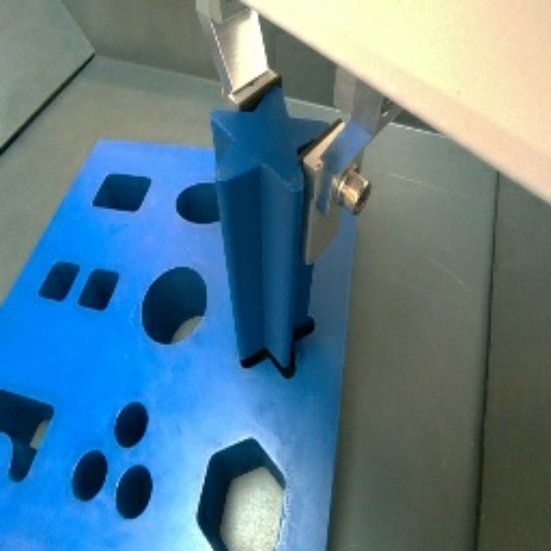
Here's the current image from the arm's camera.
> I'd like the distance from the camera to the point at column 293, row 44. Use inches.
About 13.2 in from the camera.
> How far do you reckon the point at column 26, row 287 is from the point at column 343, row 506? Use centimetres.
Straight line: 23.7 cm.
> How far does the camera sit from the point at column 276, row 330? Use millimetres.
Depth: 159 mm.
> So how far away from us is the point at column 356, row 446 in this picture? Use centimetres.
It's 21.4 cm away.
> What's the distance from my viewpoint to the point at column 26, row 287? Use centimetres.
Somewhere near 23.3 cm.
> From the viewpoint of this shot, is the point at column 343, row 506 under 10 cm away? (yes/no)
No.
